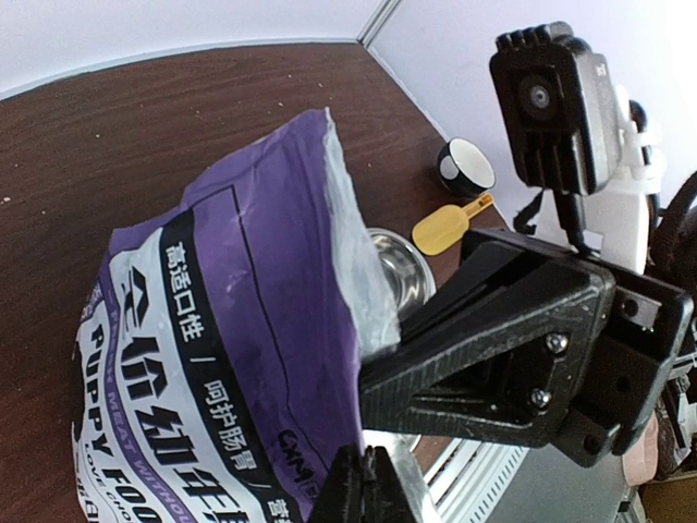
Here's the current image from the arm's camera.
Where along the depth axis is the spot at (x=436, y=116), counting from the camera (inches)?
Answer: 30.3 inches
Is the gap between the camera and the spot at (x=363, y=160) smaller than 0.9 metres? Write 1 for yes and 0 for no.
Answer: 1
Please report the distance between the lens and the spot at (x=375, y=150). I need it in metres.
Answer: 0.585 metres
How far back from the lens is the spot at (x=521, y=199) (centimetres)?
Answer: 72.1 centimetres
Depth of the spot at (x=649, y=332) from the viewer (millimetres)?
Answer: 93 millimetres
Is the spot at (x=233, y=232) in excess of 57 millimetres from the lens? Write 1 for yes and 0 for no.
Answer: 1
